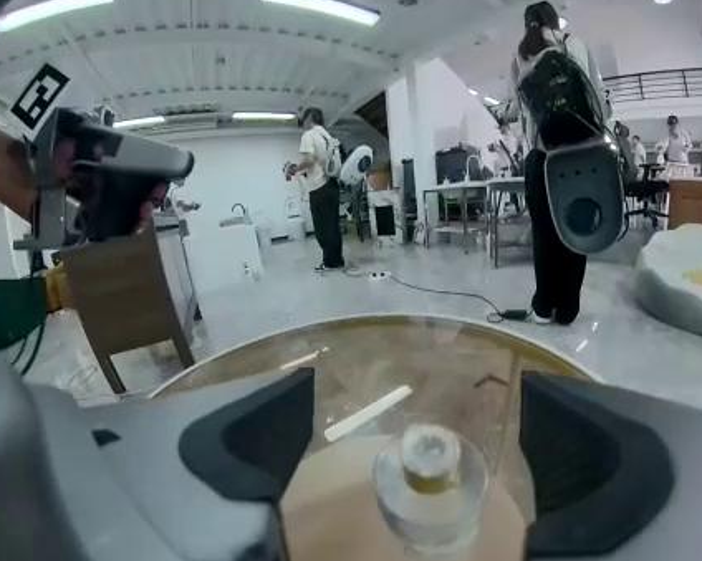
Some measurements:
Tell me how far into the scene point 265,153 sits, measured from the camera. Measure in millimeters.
Around 5275 millimeters.

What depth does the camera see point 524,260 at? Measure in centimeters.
Around 200.6 centimeters.

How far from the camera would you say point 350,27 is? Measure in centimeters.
Around 223.9 centimeters.

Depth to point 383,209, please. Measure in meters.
Around 3.489 meters.

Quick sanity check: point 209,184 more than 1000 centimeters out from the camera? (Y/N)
N.

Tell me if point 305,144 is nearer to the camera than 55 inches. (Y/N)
N.

